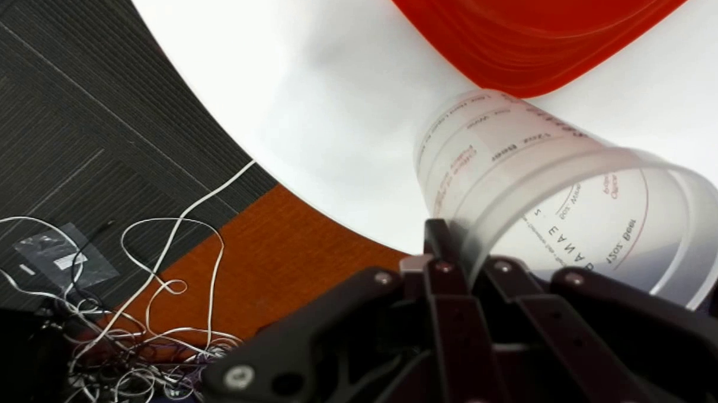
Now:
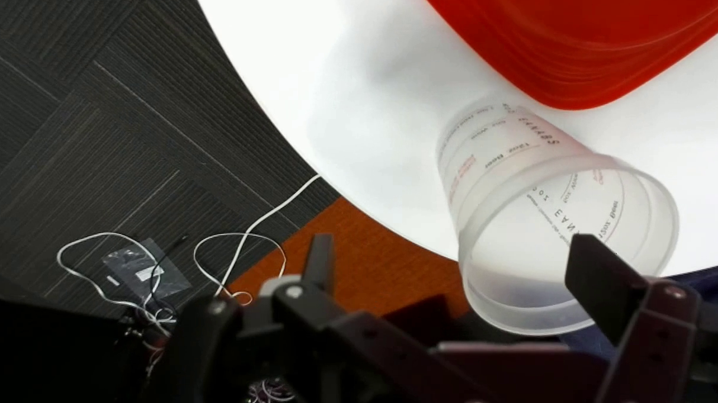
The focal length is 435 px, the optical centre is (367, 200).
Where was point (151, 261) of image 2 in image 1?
[72, 248]
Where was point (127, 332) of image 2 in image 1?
[45, 325]
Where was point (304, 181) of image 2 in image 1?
[244, 164]
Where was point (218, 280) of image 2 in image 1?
[150, 267]
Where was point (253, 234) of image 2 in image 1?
[188, 219]
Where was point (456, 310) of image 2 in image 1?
hidden
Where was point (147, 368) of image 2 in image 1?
[70, 363]
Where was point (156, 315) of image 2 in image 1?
[78, 306]
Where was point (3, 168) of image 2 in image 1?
out of view
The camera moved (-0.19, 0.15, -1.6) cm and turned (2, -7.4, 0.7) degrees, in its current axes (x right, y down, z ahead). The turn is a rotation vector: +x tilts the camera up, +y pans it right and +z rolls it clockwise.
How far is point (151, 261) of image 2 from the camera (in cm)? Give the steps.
In image 1: (72, 248)
Lens distortion: small
Corrected for the turn = (72, 248) rotated by (-2, 7.4, -0.7) degrees = (147, 262)
Parallax in x = 147 - 151 = -4 px, too small to triangulate
Estimated depth ≈ 128.9 cm
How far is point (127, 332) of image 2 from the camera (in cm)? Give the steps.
In image 1: (45, 325)
Lens distortion: small
Corrected for the turn = (45, 325) rotated by (-2, 7.4, -0.7) degrees = (124, 334)
Parallax in x = 124 - 127 = -3 px, too small to triangulate
Estimated depth ≈ 140.7 cm
